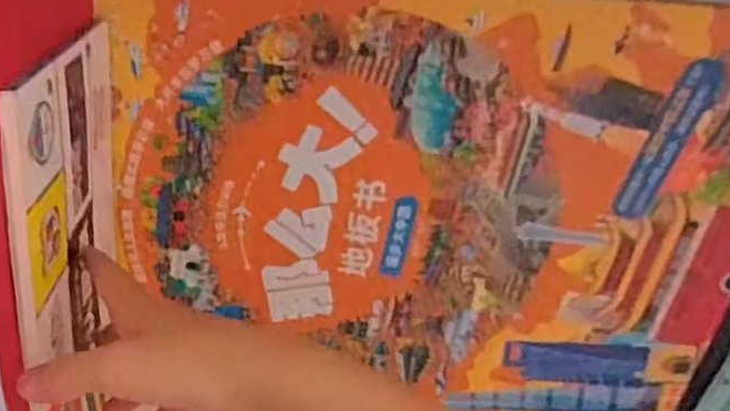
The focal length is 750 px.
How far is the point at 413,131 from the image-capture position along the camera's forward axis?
0.492 metres

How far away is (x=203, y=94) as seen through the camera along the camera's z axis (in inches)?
18.66

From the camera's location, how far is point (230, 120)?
1.576 ft

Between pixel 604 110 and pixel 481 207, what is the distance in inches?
3.27

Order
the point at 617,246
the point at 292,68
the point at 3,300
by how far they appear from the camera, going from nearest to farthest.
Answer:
1. the point at 3,300
2. the point at 292,68
3. the point at 617,246

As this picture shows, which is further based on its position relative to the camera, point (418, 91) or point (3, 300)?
point (418, 91)

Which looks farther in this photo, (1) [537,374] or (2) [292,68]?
(1) [537,374]

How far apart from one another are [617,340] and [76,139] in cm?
37.6

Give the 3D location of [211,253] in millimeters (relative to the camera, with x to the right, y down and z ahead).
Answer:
(-106, 32, 515)

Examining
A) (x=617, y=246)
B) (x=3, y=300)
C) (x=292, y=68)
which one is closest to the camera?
(x=3, y=300)

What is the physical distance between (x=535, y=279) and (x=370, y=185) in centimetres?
12.5

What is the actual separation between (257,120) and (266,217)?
0.065 m

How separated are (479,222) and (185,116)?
0.197m

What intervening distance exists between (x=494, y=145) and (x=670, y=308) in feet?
0.525

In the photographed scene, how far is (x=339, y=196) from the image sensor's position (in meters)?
0.505

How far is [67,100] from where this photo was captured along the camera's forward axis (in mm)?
350

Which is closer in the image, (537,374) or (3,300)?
(3,300)

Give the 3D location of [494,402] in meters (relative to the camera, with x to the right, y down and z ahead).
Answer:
(0.088, 0.142, 0.568)

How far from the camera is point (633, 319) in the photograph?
1.794 feet

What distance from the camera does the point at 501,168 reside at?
506 mm

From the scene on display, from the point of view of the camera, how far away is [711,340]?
22.01 inches

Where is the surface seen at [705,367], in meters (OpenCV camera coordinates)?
(0.216, 0.111, 0.569)

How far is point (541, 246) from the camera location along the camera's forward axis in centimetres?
52.6
